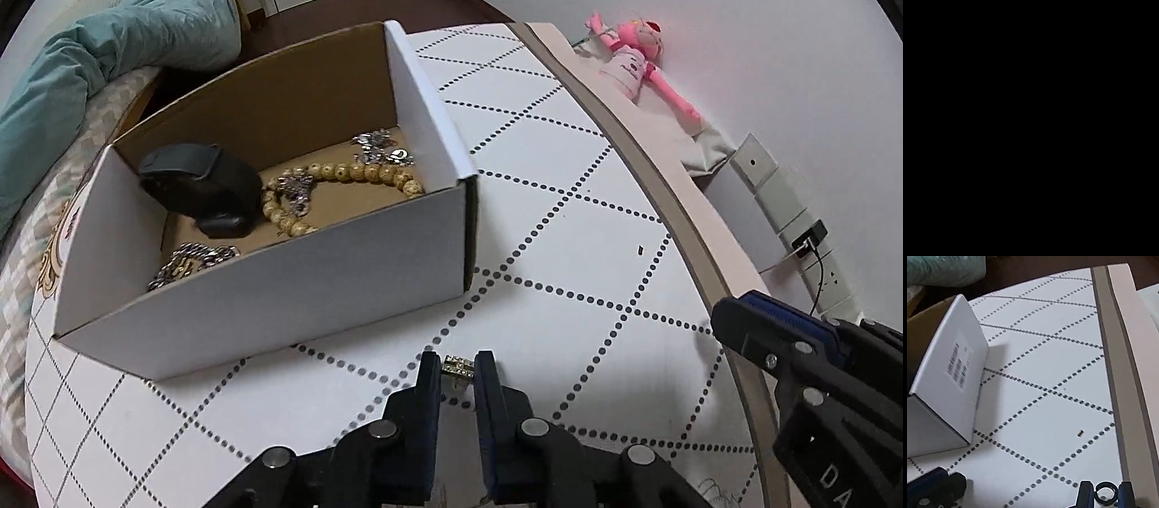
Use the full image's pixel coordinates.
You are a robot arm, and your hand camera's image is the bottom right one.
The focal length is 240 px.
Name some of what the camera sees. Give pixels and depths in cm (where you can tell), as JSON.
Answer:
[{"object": "dark ring", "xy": [1106, 494]}, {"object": "box", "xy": [909, 411], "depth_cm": 15.4}]

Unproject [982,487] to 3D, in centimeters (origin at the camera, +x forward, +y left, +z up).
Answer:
(16.5, 4.0, -7.3)

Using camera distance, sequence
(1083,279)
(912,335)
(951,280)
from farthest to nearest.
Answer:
(951,280) > (1083,279) > (912,335)

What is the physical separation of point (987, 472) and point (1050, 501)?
5.5cm

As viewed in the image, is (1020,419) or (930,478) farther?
(1020,419)

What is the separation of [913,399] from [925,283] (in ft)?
3.040

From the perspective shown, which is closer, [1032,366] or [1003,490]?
[1003,490]

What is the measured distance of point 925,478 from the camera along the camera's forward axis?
0.506ft

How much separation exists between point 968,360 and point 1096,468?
14.3cm

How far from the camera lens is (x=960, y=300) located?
0.694 ft

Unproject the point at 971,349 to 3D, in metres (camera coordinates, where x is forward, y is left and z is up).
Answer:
(0.223, 0.058, 0.031)

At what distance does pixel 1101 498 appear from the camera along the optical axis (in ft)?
0.379

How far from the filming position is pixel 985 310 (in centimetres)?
33.1

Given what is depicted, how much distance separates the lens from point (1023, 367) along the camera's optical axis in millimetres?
226

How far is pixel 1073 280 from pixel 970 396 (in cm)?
20.7

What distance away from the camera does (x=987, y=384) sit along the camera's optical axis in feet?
0.753

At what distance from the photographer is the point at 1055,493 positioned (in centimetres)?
14.4

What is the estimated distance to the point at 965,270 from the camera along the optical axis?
1120mm
